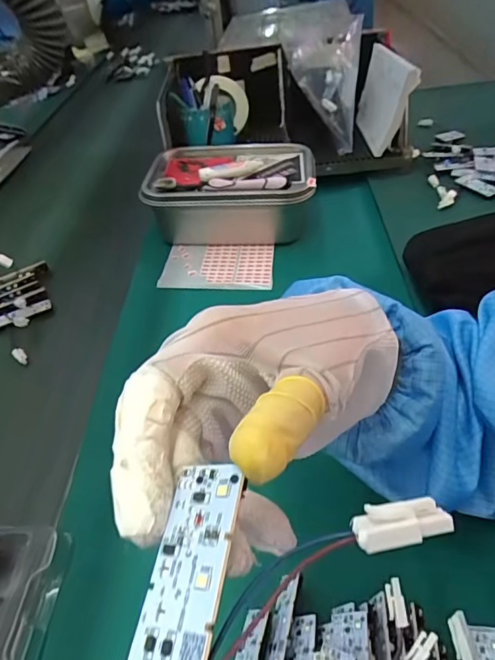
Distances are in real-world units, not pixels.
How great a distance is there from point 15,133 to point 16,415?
0.86 meters

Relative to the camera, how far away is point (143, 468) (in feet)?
0.46

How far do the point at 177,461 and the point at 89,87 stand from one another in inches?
59.73

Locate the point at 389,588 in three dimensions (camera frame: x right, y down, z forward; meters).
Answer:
(0.088, 0.161, 0.288)

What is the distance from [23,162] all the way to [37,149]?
0.06 meters

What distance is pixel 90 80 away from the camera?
4.691 ft

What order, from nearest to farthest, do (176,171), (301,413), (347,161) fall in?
(301,413), (176,171), (347,161)

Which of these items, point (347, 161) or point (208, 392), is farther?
point (347, 161)

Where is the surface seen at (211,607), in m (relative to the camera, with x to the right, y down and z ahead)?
(-0.009, 0.069, 0.115)

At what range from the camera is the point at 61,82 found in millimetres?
1351

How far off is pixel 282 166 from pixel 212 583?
63.3 centimetres

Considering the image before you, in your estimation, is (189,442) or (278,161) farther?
(278,161)

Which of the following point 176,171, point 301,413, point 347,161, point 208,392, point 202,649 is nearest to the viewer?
point 202,649

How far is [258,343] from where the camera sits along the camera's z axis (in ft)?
0.57

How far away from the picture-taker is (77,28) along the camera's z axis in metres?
1.60

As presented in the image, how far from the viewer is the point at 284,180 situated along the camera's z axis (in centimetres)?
62.2

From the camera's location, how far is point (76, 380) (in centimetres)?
54.5

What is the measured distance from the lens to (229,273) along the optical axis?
2.069ft

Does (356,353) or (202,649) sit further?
(356,353)

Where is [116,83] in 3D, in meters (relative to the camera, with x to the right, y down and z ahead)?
(-0.383, -0.724, 1.360)

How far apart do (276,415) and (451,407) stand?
19.9 cm

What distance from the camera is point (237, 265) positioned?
0.64 metres

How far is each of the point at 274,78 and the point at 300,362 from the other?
84.1cm
